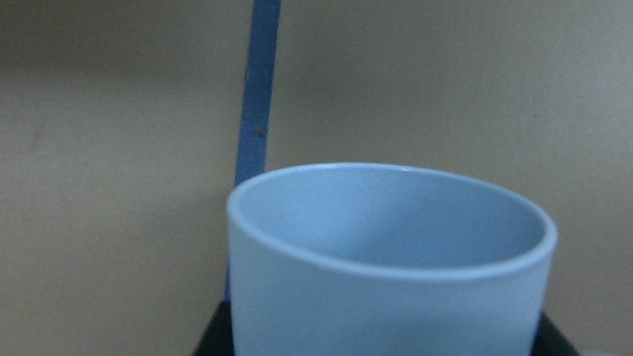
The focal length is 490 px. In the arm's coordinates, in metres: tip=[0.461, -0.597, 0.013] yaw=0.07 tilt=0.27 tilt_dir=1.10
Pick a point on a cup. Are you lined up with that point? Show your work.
Cup: pixel (387, 285)
Where the gripper would land: (372, 314)
Gap right in the image ~ -0.007 m, ignoring height (the point only appears right of the landing spot because of the viewpoint)
Gap up in the image ~ 0.018 m
Image right, in the arm's axes = (cos(yaw), sin(yaw)) = (cos(0.07), sin(0.07)) = (0.998, 0.070)
Image up, in the arm's axes = (-sin(yaw), cos(yaw)) = (-0.070, 0.998)
Move = gap right * image right + gap up * image up = -0.007 * (0.998, 0.070) + 0.018 * (-0.070, 0.998) = (-0.008, 0.017) m
New position = tip + move = (0.461, -0.597) + (-0.008, 0.017) = (0.453, -0.580) m
Length of the move = sqrt((-0.008)**2 + 0.017**2) = 0.019 m
Lined up (within 0.02 m)? 0.019 < 0.02, so yes
